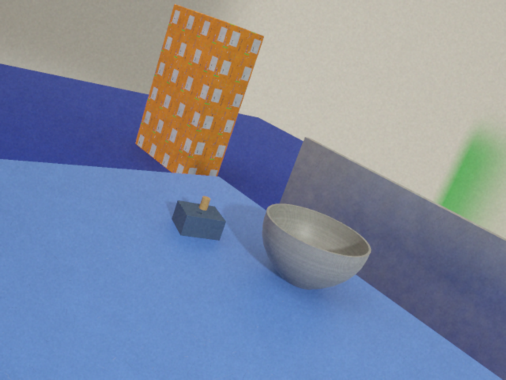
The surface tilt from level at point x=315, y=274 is 66 degrees.
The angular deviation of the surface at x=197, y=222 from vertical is 0 degrees.
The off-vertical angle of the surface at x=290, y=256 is 16 degrees.
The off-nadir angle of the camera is 74 degrees.
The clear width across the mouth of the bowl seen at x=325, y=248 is 16.5 cm.
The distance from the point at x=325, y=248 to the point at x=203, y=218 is 21.5 cm.
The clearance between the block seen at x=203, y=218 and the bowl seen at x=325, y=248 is 6.7 cm.
